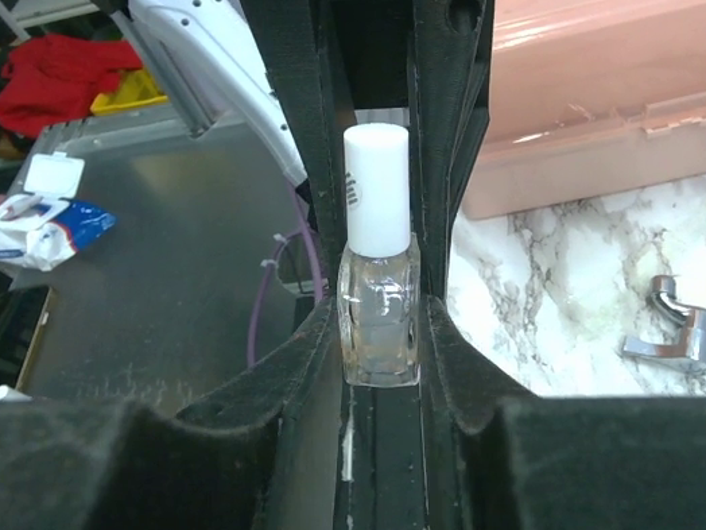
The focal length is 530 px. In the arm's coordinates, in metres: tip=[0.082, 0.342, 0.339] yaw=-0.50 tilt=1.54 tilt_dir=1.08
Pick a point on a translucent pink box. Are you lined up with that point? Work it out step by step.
Translucent pink box: pixel (664, 39)
Where the gripper would land if lowered straight down: (384, 307)
Offset right in the image ≈ 0.188 m
Offset up in the image ≈ 0.294 m
Image right, in the arm's axes = (cos(yaw), sin(yaw)) = (cos(-0.50), sin(-0.50)) = (0.878, -0.479)
Image up, in the arm's axes = (-sin(yaw), cos(yaw)) = (0.479, 0.878)
Move = offset right · image right + offset up · image up = 0.188 · (0.878, -0.479) + 0.294 · (0.479, 0.878) = (0.306, 0.168) m
Target = tip + move = (0.082, 0.342) + (0.306, 0.168) = (0.388, 0.510) m
Length of the move = √(0.306² + 0.168²) = 0.349 m
Lined up (within 0.02 m)? 0.349 ≥ 0.02, so no
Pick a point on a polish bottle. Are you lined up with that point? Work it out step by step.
Polish bottle: pixel (380, 267)
Where the gripper would land if lowered straight down: (384, 307)
Offset right in the image ≈ 0.004 m
Offset up in the image ≈ 0.000 m
Image right, in the arm's axes = (cos(yaw), sin(yaw)) = (cos(-0.50), sin(-0.50)) = (0.878, -0.479)
Image up, in the arm's axes = (-sin(yaw), cos(yaw)) = (0.479, 0.878)
Move = offset right · image right + offset up · image up = 0.004 · (0.878, -0.479) + 0.000 · (0.479, 0.878) = (0.004, -0.002) m
Target = tip + move = (0.082, 0.342) + (0.004, -0.002) = (0.086, 0.340) m
Length of the move = √(0.004² + (-0.002)²) = 0.004 m
Lined up (within 0.02 m)? 0.004 < 0.02, so yes
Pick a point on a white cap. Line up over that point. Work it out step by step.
White cap: pixel (377, 146)
Where the gripper would land if lowered straight down: (384, 307)
Offset right in the image ≈ 0.009 m
Offset up in the image ≈ 0.015 m
Image right, in the arm's axes = (cos(yaw), sin(yaw)) = (cos(-0.50), sin(-0.50)) = (0.878, -0.479)
Image up, in the arm's axes = (-sin(yaw), cos(yaw)) = (0.479, 0.878)
Move = offset right · image right + offset up · image up = 0.009 · (0.878, -0.479) + 0.015 · (0.479, 0.878) = (0.015, 0.009) m
Target = tip + move = (0.082, 0.342) + (0.015, 0.009) = (0.097, 0.351) m
Length of the move = √(0.015² + 0.009²) = 0.017 m
Lined up to begin with (within 0.02 m)? 0.017 < 0.02, so yes
